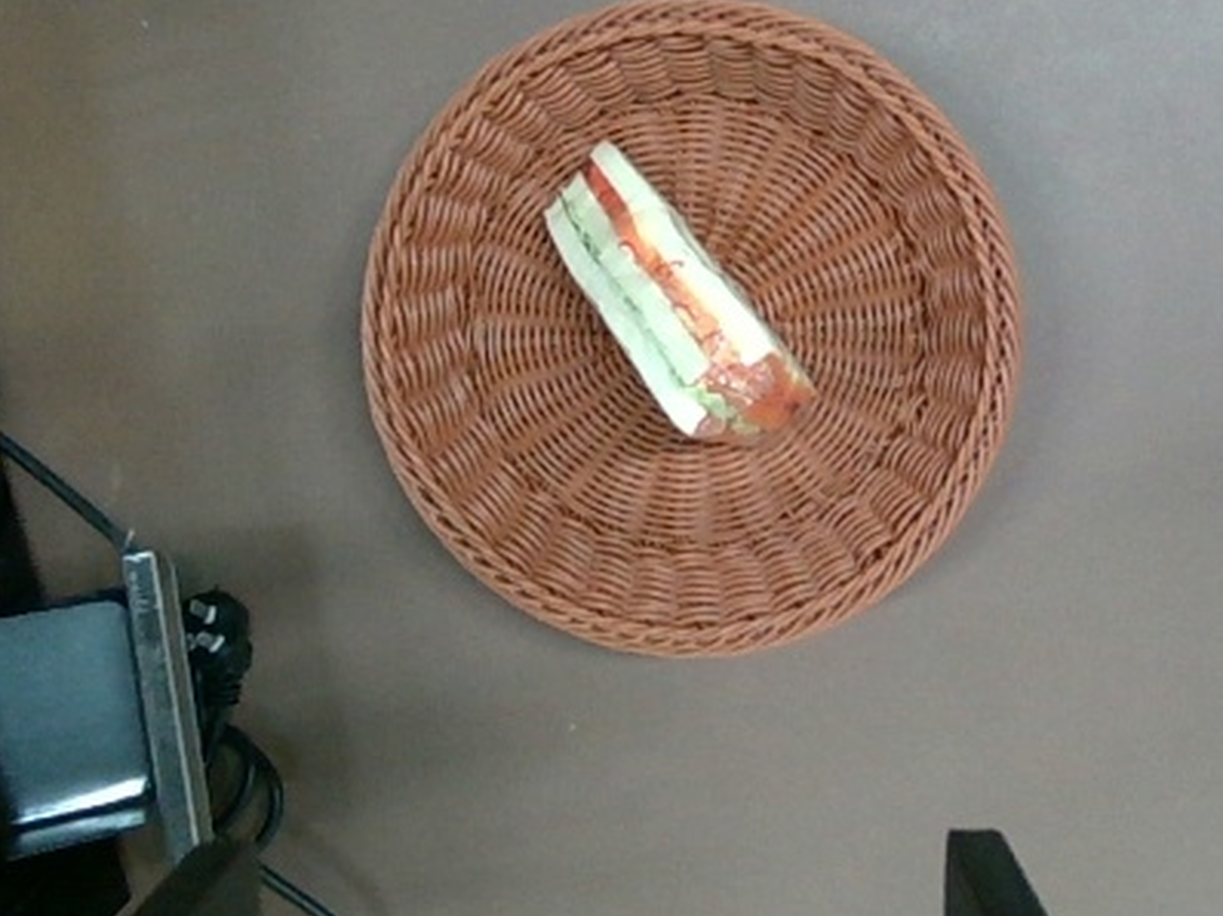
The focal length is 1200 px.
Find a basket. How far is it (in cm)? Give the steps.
Pixel: (806, 161)
Opposite edges: (364, 325), (1018, 325)
Apparent size = 1018 - 364 = 654 px
Actual size ≈ 29.4 cm
Depth = focal length · actual size / apparent size = 1200 · 29.4 / 654 = 53.9 cm
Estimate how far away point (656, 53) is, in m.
0.53
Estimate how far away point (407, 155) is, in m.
0.57
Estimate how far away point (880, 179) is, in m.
0.57
